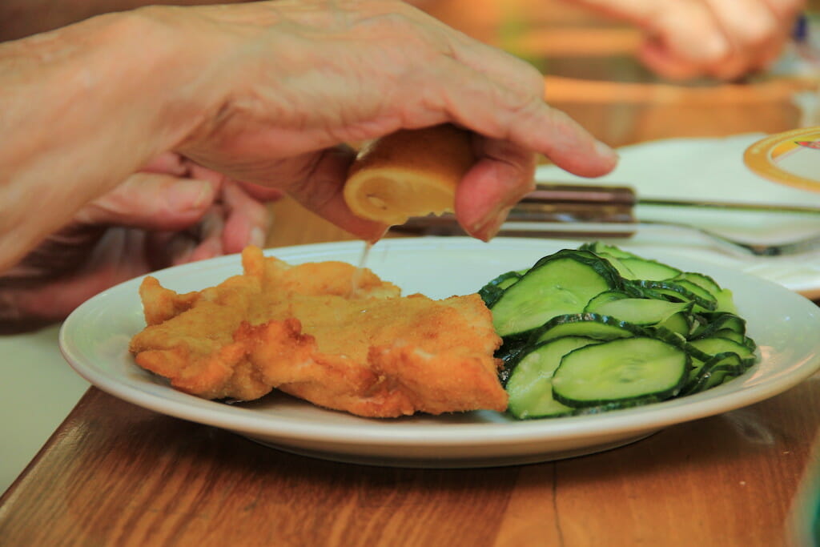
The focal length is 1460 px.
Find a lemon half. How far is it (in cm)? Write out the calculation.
Pixel: (408, 173)
Endpoints: (346, 203), (471, 145)
Size in the image = sqrt((471 - 346)^2 + (203 - 145)^2) = 138 px
Real size: about 5.5 cm
Depth = focal length * real size / size in the image = 1460 * 5.5 / 138 = 58.2 cm
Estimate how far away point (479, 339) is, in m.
0.545
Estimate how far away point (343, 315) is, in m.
0.594
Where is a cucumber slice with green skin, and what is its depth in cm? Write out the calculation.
Pixel: (620, 373)
Endpoints: (552, 381), (689, 363)
Size in the image = sqrt((689 - 552)^2 + (381 - 363)^2) = 138 px
Real size: about 4.9 cm
Depth = focal length * real size / size in the image = 1460 * 4.9 / 138 = 51.8 cm
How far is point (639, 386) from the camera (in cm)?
52.0
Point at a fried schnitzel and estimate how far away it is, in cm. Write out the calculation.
Pixel: (320, 342)
Endpoints: (146, 322), (498, 362)
Size in the image = sqrt((498 - 146)^2 + (362 - 322)^2) = 354 px
Real size: about 13.3 cm
Depth = focal length * real size / size in the image = 1460 * 13.3 / 354 = 54.9 cm
